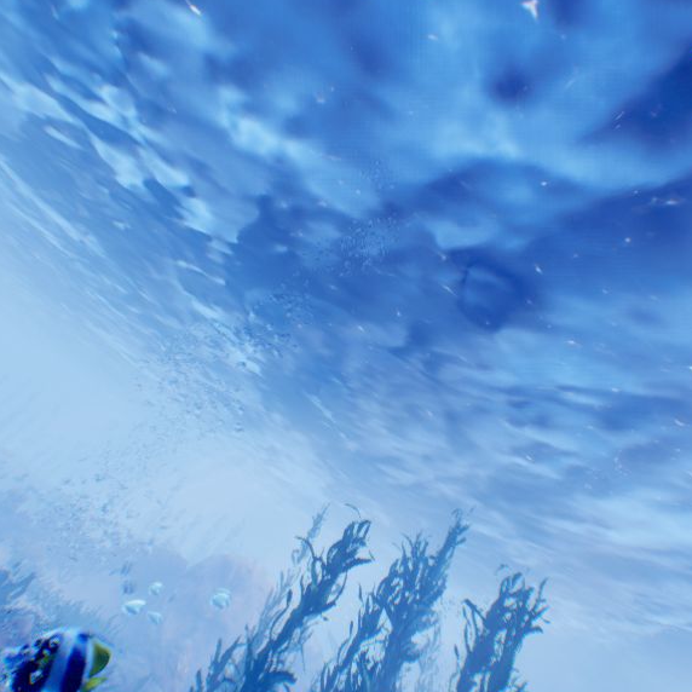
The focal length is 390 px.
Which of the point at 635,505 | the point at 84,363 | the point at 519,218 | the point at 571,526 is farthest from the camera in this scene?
the point at 84,363

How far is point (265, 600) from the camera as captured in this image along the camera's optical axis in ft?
72.1

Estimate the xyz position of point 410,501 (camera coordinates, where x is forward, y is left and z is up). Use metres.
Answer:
(23.28, -3.99, -9.51)

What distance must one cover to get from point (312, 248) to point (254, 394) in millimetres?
14629

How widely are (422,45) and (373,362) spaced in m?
9.30

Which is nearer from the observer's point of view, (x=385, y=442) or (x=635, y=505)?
(x=635, y=505)

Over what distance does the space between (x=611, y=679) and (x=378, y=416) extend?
89.9 ft

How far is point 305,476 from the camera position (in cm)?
3304

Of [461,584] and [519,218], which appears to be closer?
[519,218]

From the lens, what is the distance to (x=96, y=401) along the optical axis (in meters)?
81.7

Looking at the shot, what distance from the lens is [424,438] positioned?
1607cm

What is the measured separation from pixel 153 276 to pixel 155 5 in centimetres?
1199

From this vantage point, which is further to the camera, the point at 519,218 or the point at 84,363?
the point at 84,363

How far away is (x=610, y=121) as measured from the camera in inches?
216

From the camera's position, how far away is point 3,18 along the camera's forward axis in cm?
1080

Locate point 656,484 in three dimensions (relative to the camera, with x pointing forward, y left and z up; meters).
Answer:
(10.57, -8.82, -3.94)

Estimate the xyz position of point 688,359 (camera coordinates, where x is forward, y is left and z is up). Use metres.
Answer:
(7.42, -6.82, -0.28)

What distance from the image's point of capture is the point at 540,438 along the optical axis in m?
11.9

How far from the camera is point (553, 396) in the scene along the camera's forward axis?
401 inches

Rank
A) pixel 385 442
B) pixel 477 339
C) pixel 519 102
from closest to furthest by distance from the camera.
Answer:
pixel 519 102 → pixel 477 339 → pixel 385 442

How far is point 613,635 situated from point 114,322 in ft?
124

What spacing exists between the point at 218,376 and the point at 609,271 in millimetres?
22164

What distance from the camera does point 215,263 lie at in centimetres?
1440
